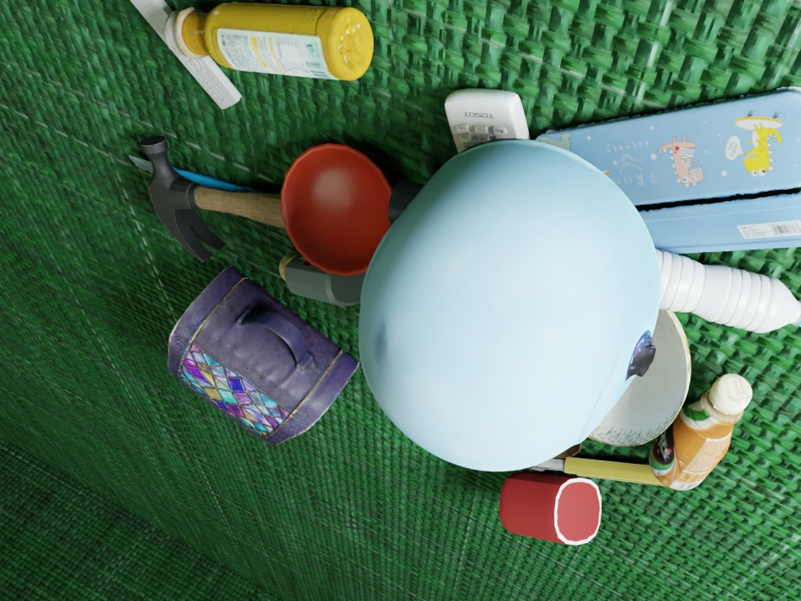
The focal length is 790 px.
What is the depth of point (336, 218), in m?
0.723
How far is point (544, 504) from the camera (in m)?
0.953
